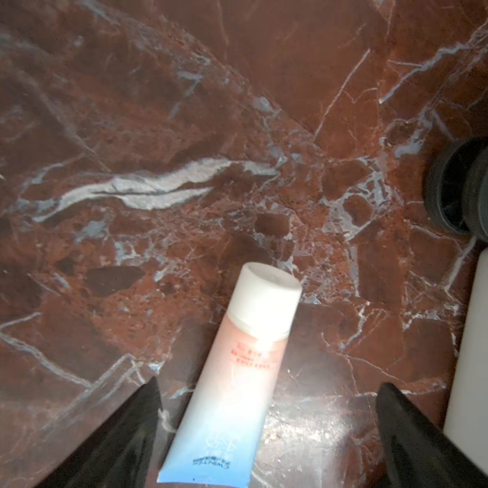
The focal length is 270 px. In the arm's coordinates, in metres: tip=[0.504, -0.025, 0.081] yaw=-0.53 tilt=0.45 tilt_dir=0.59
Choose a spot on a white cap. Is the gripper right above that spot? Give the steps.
White cap: pixel (267, 292)
Spot straight below the gripper: (249, 352)
Offset right in the image ≈ 0.008 m
Offset up in the image ≈ 0.028 m
Image right, in the arm's axes = (cos(yaw), sin(yaw)) = (cos(-0.53), sin(-0.53)) = (0.863, -0.506)
Image up, in the arm's axes = (-sin(yaw), cos(yaw)) = (0.506, 0.863)
Move = offset right · image right + offset up · image up = 0.008 · (0.863, -0.506) + 0.028 · (0.506, 0.863) = (0.021, 0.020) m
Goal = tip + move = (0.504, -0.025) + (0.021, 0.020) = (0.525, -0.005) m
Distance to move = √(0.021² + 0.020²) = 0.029 m
Lined up (within 0.02 m)? 0.029 ≥ 0.02, so no
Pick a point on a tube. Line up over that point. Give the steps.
Tube: pixel (210, 456)
Spot straight below the gripper: (249, 352)
Offset right in the image ≈ -0.020 m
Offset up in the image ≈ -0.064 m
Image right, in the arm's axes = (cos(yaw), sin(yaw)) = (cos(-0.53), sin(-0.53)) = (0.863, -0.506)
Image up, in the arm's axes = (-sin(yaw), cos(yaw)) = (0.506, 0.863)
Move = offset right · image right + offset up · image up = -0.020 · (0.863, -0.506) + (-0.064) · (0.506, 0.863) = (-0.050, -0.045) m
Goal = tip + move = (0.504, -0.025) + (-0.050, -0.045) = (0.454, -0.070) m
Distance to move = √((-0.050)² + (-0.045)²) = 0.067 m
Lined up before moving (within 0.02 m)? 0.067 ≥ 0.02, so no
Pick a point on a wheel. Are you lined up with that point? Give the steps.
Wheel: pixel (444, 181)
Spot straight below the gripper: (249, 352)
Offset right in the image ≈ 0.122 m
Offset up in the image ≈ 0.081 m
Image right, in the arm's axes = (cos(yaw), sin(yaw)) = (cos(-0.53), sin(-0.53)) = (0.863, -0.506)
Image up, in the arm's axes = (-sin(yaw), cos(yaw)) = (0.506, 0.863)
Move = offset right · image right + offset up · image up = 0.122 · (0.863, -0.506) + 0.081 · (0.506, 0.863) = (0.146, 0.008) m
Goal = tip + move = (0.504, -0.025) + (0.146, 0.008) = (0.650, -0.017) m
Distance to move = √(0.146² + 0.008²) = 0.146 m
Lined up (within 0.02 m)? 0.146 ≥ 0.02, so no
